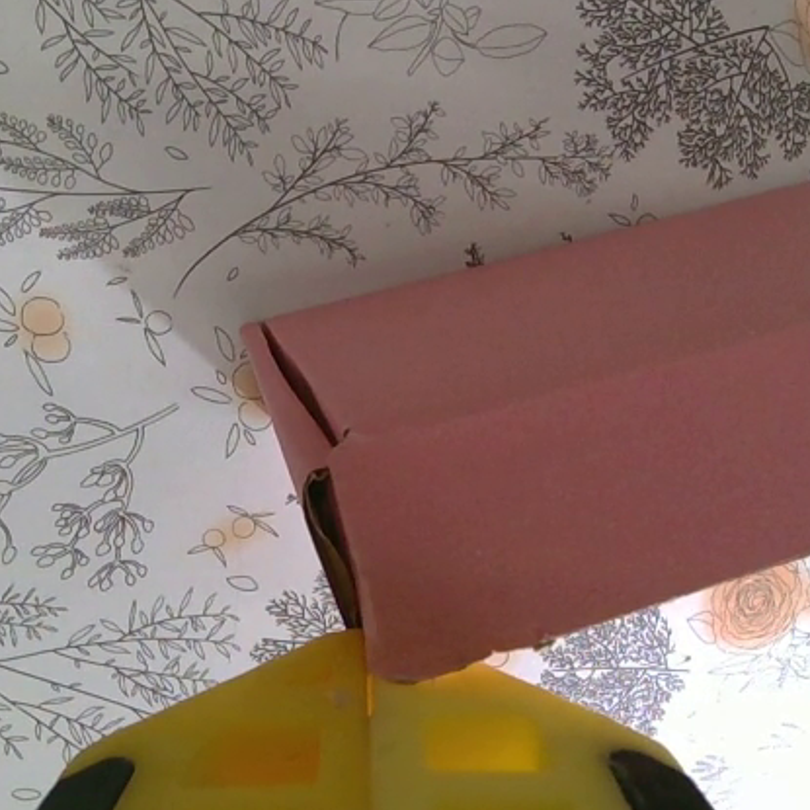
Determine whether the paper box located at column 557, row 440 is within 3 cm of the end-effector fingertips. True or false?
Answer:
False
